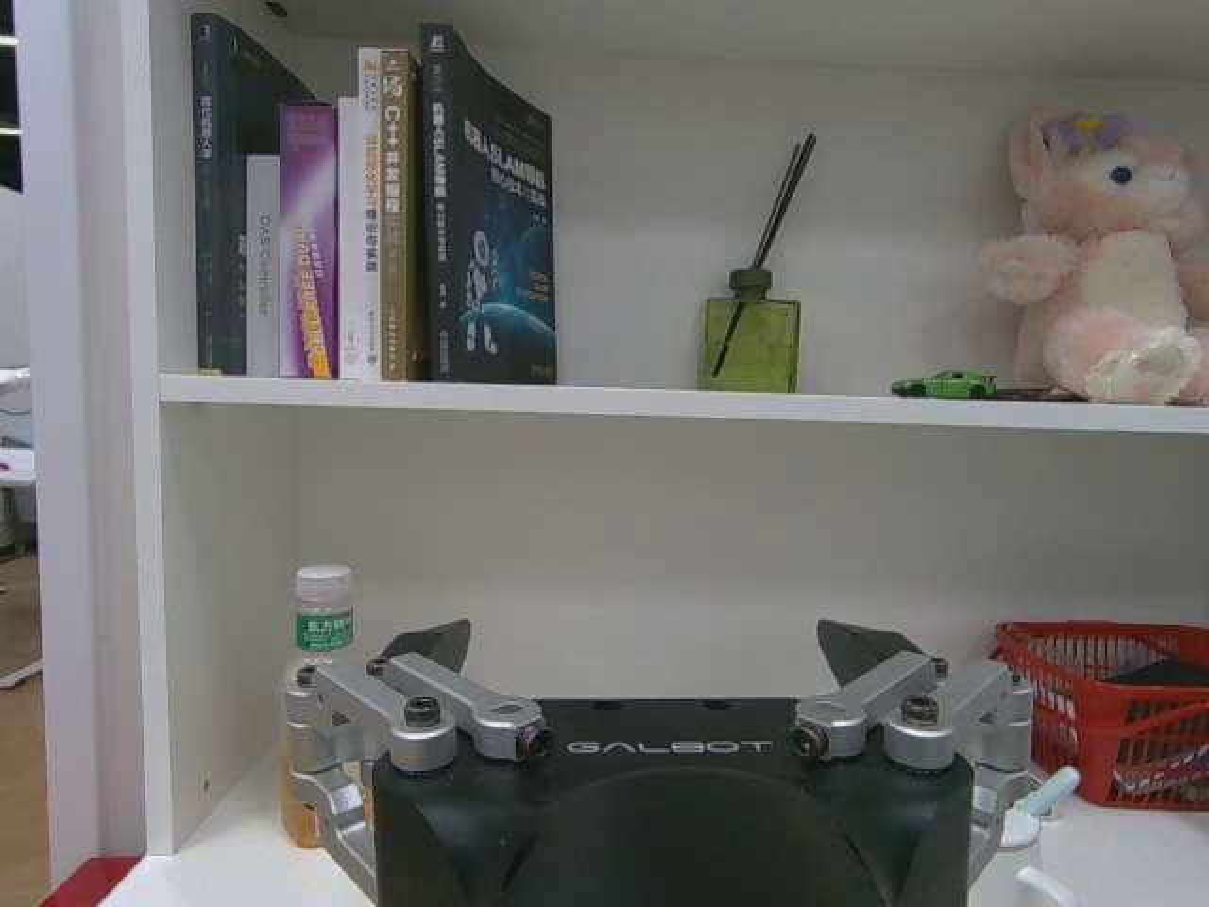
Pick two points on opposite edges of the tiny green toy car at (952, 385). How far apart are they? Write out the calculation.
Physical size: about 8.4 cm
Edges: (890, 385), (996, 385)
Size in the image = 996 - 890 = 106 px
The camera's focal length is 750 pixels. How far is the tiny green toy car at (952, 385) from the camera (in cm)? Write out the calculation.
Depth = focal length * physical size / size in the image = 750 * 8.4 / 106 = 59.4 cm
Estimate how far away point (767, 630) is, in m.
0.776
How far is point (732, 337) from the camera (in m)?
0.707
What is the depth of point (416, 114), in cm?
53.9
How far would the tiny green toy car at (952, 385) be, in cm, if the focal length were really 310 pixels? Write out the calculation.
Depth = focal length * physical size / size in the image = 310 * 8.4 / 106 = 24.6 cm
